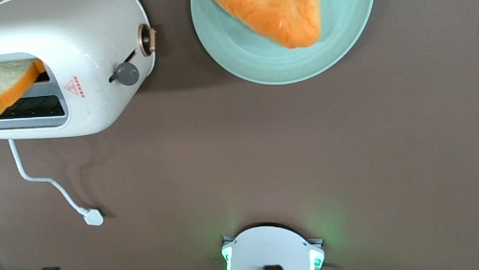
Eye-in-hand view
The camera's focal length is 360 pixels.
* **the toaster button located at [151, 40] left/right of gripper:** Left.
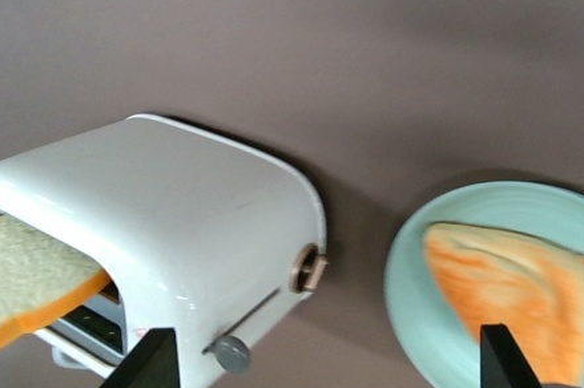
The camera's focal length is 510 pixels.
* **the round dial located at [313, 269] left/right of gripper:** Left.
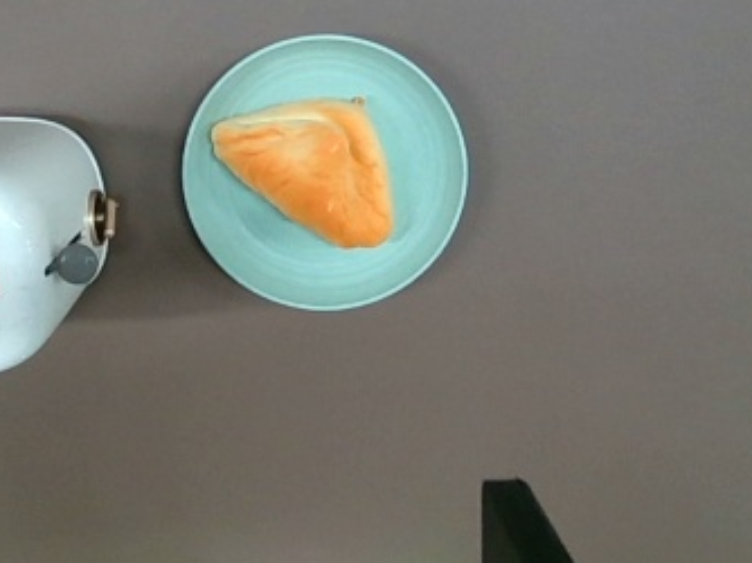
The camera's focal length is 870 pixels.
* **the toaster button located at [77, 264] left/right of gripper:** Left.
